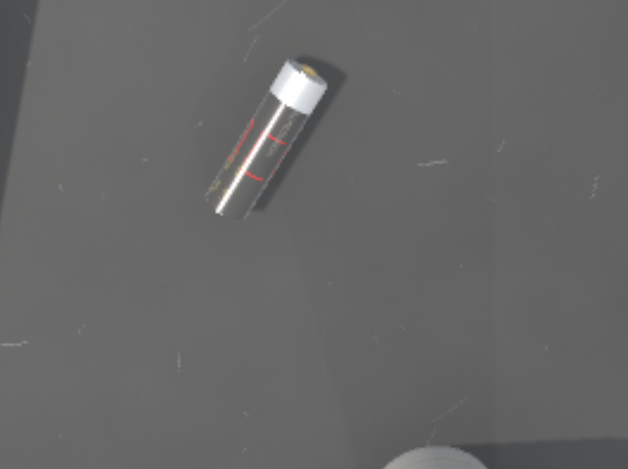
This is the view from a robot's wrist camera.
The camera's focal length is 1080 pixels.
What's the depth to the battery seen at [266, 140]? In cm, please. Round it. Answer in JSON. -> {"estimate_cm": 32}
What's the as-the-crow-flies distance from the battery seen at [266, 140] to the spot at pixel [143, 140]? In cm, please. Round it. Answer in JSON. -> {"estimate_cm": 4}
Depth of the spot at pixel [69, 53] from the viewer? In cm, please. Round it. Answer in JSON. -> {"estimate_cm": 33}
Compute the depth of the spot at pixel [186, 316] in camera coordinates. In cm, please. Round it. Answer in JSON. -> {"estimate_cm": 36}
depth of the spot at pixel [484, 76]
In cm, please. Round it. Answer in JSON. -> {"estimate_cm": 33}
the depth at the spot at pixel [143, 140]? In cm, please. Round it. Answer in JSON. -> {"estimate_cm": 34}
